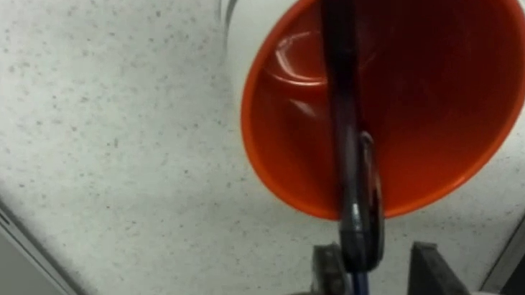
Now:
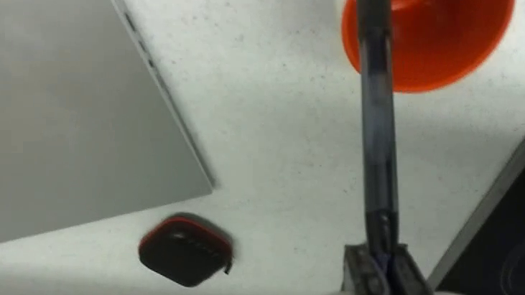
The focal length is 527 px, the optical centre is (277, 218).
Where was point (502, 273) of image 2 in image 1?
out of view
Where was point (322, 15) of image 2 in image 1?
[228, 99]
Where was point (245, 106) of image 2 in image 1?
[141, 229]
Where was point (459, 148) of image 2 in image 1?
[438, 243]
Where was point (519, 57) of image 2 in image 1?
hidden
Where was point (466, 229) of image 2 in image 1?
out of view
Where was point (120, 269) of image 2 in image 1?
out of view
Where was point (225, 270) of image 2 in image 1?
out of view
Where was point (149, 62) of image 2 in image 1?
out of view
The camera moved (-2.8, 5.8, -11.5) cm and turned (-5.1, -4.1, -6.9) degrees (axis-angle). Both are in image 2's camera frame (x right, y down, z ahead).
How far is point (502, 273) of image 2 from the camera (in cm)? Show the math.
Match in image 1: out of view, so can't triangulate
Depth by eye ~ 55.2 cm
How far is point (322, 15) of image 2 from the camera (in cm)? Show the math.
Match in image 1: (228, 99)
Lens distortion: small
Without the rotation = (228, 99) rotated by (5.1, 4.1, 6.9) degrees = (283, 46)
Parallax in x = 283 - 322 = -39 px
Pixels from centre = 283 - 277 = 6 px
Depth = (focal length * move right - pixels from centre * move ahead) / parallax = (527 * (-2.8) - 6 * (-11.5)) / (-39) = (-1475.6 - (-69)) / (-39) = -1406.6 / (-39) = 36.1 cm
